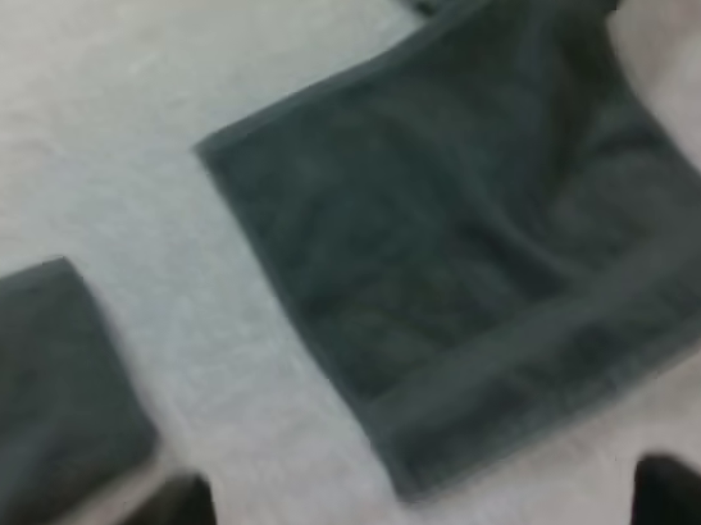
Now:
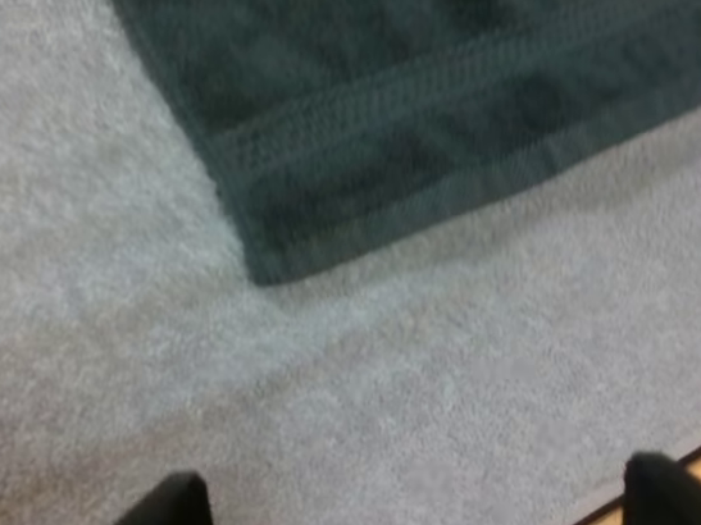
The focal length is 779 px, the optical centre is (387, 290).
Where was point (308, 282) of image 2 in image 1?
[440, 500]
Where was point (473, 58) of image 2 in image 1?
[542, 318]
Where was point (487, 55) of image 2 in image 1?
[553, 314]
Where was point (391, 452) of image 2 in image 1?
out of view
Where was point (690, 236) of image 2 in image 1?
out of view
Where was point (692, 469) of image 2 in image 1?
out of view
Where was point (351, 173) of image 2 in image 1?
[463, 415]
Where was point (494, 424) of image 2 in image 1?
out of view
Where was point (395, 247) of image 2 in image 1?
[501, 466]
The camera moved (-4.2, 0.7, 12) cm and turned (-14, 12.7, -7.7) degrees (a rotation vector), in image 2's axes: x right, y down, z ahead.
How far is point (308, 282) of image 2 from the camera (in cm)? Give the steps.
Same point in image 1: (440, 500)
Lens distortion: small
Without the rotation = (440, 500) rotated by (14, -12.7, 7.7) degrees = (252, 299)
Disparity in x = 252 - 308 = -56 px
Pixels from centre = 252 - 387 = -135 px
Depth = (focal length * move right - pixels from centre * move ahead) / disparity = (779 * (-4.2) - (-135) * 12) / (-56) = (-3271.8 - (-1620)) / (-56) = -1651.8 / (-56) = 29.5 cm
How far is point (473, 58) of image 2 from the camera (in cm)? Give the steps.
Same point in image 1: (542, 318)
Lens distortion: small
Without the rotation = (542, 318) rotated by (14, -12.7, 7.7) degrees = (376, 135)
Disparity in x = 376 - 473 = -97 px
Pixels from centre = 376 - 387 = -11 px
Depth = (focal length * move right - pixels from centre * move ahead) / disparity = (779 * (-4.2) - (-11) * 12) / (-97) = (-3271.8 - (-132)) / (-97) = -3139.8 / (-97) = 32.4 cm
